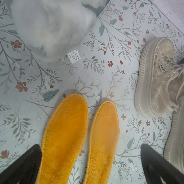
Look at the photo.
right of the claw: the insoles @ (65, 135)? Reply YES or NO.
NO
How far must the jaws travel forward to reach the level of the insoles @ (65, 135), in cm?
The insoles @ (65, 135) is 7.1 centimeters ahead.
